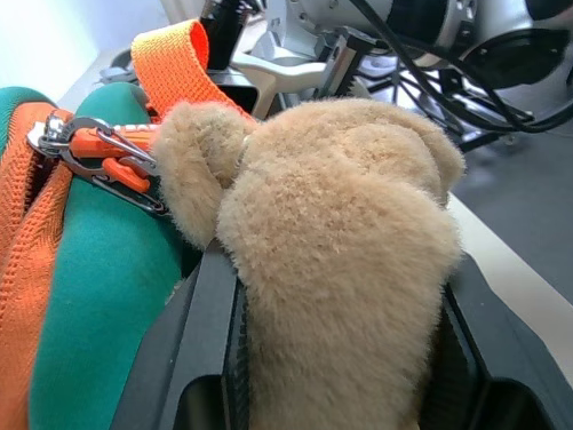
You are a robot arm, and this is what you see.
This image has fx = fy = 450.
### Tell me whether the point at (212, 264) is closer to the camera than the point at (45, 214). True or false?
True

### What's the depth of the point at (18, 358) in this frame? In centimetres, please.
Around 8.6 centimetres.

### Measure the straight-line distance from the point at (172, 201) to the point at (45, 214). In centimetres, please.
~3.3 centimetres

